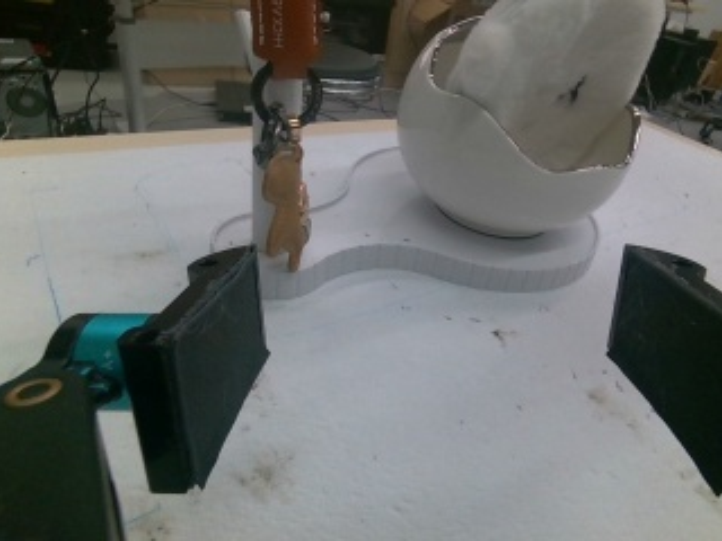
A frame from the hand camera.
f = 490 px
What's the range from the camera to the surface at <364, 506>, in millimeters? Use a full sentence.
The range from the camera to the surface at <364, 506> is 156 millimeters.
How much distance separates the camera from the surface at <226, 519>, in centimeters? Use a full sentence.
The camera is separated from the surface at <226, 519> by 14.8 centimeters.
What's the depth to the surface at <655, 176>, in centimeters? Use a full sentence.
In this image, the depth of the surface at <655, 176> is roughly 45.4 centimeters.
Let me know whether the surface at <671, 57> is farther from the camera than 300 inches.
Nope.
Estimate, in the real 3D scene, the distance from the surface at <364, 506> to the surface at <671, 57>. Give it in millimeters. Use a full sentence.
As the crow flies, the surface at <364, 506> to the surface at <671, 57> is 4105 millimeters.
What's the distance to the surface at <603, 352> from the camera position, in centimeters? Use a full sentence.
Along the camera's viewing axis, the surface at <603, 352> is 23.2 centimeters out.
